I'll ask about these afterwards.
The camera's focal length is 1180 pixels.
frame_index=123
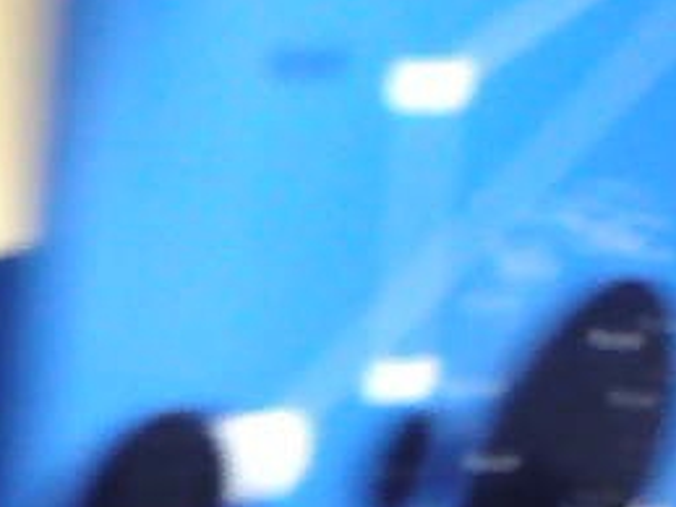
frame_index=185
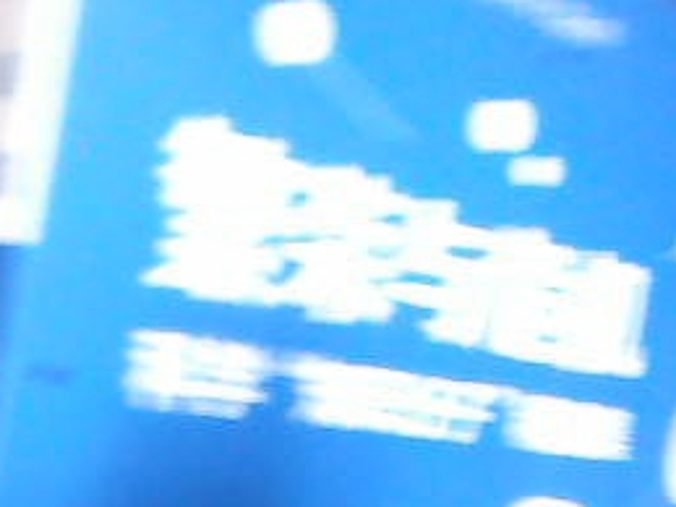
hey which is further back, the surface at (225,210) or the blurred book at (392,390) blurred book at (392,390)
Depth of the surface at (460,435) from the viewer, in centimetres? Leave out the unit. 16.9
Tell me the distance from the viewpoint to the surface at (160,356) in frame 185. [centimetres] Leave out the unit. 12.7
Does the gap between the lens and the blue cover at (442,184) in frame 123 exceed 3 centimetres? Yes.
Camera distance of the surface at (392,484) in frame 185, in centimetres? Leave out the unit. 15.9
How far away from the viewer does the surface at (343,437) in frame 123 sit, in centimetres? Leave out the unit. 7.0
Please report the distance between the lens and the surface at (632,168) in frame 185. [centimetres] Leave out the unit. 19.9
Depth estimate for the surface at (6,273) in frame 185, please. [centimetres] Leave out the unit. 11.2
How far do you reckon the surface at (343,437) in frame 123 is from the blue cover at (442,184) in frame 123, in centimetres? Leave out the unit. 1.6
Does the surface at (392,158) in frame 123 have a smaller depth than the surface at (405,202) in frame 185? Yes.
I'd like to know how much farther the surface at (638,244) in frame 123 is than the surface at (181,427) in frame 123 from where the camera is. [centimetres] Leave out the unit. 2.8
